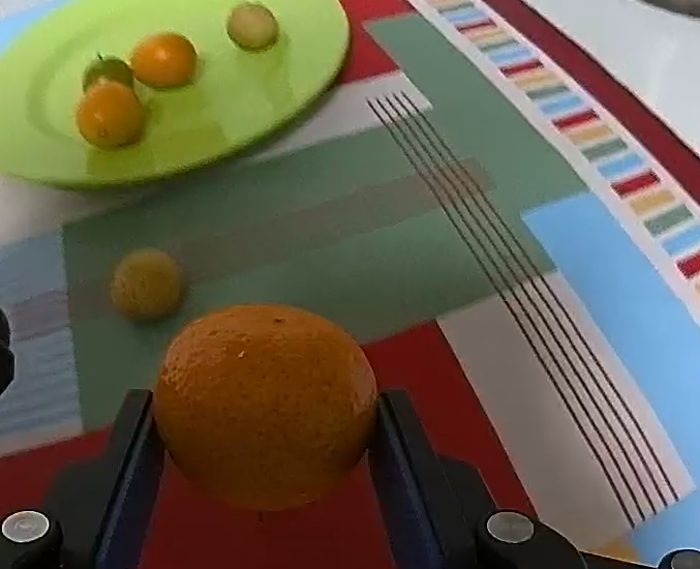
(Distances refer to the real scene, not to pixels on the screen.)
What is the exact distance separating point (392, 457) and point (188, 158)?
203 mm

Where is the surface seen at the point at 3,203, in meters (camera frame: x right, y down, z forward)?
(-0.172, -0.039, 0.284)

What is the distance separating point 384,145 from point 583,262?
0.351 feet

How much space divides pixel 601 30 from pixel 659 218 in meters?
0.158

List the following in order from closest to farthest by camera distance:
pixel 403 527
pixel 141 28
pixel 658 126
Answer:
pixel 403 527, pixel 658 126, pixel 141 28

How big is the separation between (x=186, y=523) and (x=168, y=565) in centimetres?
1.5

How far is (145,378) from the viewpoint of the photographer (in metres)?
0.221

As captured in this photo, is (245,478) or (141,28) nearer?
(245,478)

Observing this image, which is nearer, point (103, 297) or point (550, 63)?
point (103, 297)

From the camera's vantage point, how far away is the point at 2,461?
7.86 inches

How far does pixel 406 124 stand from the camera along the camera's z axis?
299mm

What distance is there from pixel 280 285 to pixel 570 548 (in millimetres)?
182

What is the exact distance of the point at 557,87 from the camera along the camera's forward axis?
1.029ft

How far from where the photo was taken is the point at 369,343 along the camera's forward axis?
0.226 m

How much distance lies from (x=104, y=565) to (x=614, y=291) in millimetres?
213

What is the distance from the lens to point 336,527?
18.7cm

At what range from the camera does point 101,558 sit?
7.2cm

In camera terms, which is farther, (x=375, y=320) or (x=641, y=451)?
(x=375, y=320)

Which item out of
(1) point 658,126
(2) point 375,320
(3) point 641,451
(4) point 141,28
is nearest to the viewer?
(3) point 641,451

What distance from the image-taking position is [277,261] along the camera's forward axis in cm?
25.2

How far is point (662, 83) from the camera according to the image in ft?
1.035

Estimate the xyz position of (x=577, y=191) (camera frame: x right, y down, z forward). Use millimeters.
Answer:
(101, -39, 267)

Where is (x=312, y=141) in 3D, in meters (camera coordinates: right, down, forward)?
(-0.017, -0.067, 0.295)
